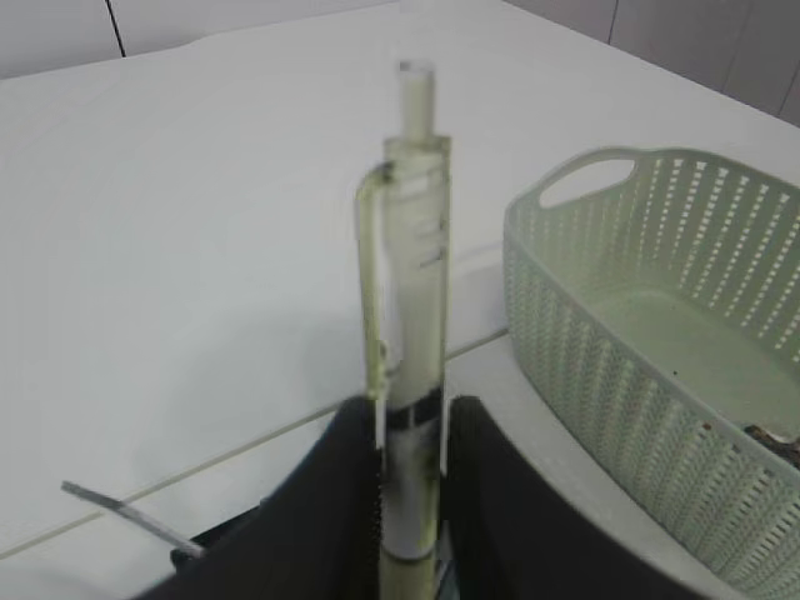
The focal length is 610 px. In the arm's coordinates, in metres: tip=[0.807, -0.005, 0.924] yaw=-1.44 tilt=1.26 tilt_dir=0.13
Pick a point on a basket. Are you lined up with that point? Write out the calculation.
Basket: pixel (654, 286)
Spot straight below the gripper: (412, 441)
Offset right in the picture ≈ 0.159 m
Offset up in the picture ≈ 0.228 m
Picture right, in the arm's axes = (cos(yaw), sin(yaw)) = (cos(-1.44), sin(-1.44)) = (0.130, -0.991)
Picture up, in the arm's axes = (-sin(yaw), cos(yaw)) = (0.991, 0.130)
Move = offset right × picture right + offset up × picture up = 0.159 × (0.130, -0.991) + 0.228 × (0.991, 0.130) = (0.247, -0.128) m
Target = tip + move = (0.807, -0.005) + (0.247, -0.128) = (1.054, -0.133) m
Distance to move = √(0.247² + (-0.128)²) = 0.278 m
Lined up (within 0.02 m)? 0.278 ≥ 0.02, so no
